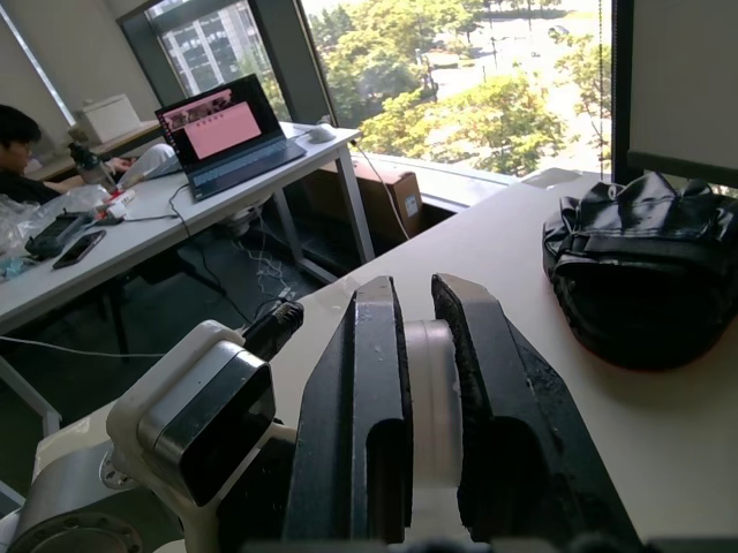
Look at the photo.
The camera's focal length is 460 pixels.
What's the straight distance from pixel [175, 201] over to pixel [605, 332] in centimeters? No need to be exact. 94 centimetres
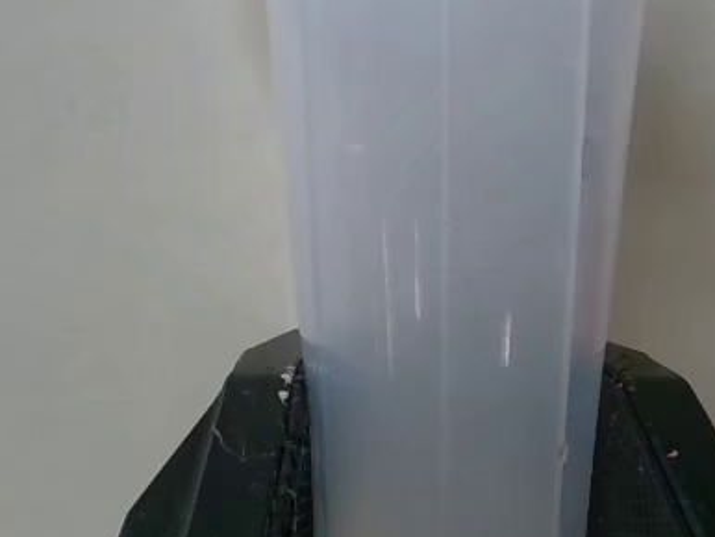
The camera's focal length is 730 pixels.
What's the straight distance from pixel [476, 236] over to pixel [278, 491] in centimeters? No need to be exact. 3 centimetres
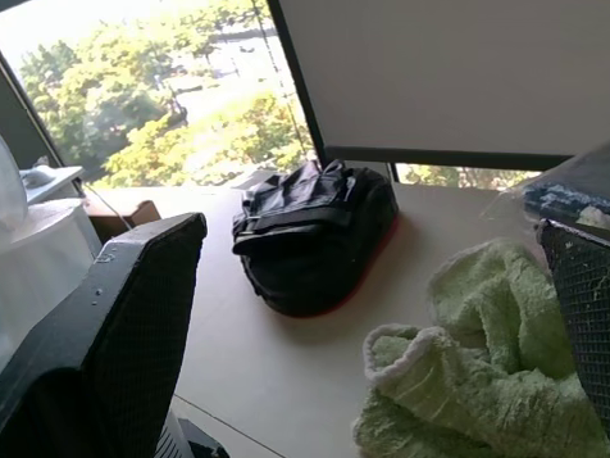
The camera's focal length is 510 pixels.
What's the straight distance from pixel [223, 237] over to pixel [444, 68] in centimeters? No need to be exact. 38 centimetres
